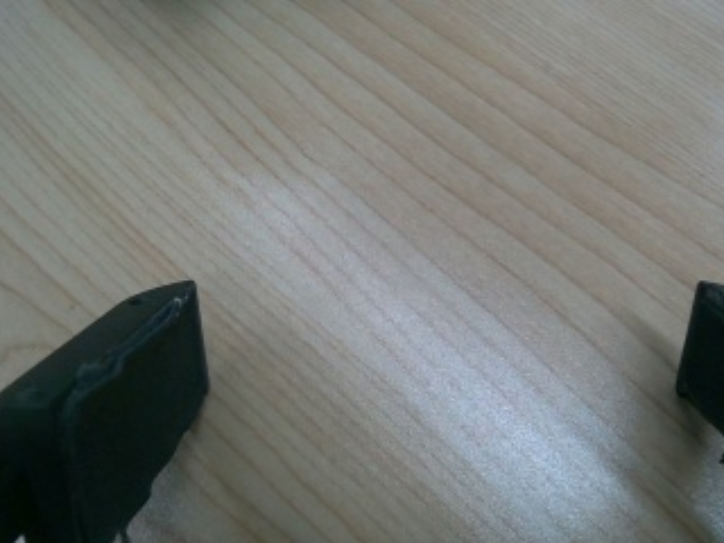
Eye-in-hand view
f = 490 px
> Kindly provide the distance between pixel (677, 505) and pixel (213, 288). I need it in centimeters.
Approximately 10.1 cm
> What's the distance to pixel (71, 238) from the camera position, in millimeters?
Approximately 119 mm
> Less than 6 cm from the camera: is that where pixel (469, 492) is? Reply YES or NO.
NO
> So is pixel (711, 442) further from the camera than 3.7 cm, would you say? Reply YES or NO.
YES
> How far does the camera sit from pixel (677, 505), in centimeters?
Approximately 8.5 cm
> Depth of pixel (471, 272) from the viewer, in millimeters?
Approximately 108 mm
